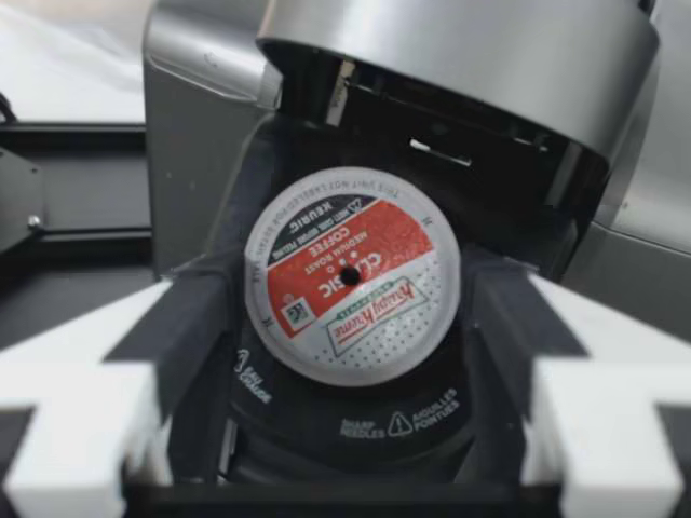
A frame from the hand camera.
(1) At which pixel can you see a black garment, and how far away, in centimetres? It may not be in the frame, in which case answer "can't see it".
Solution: can't see it
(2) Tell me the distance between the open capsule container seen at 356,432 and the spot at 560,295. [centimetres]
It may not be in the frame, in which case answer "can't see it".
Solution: ~9.2 centimetres
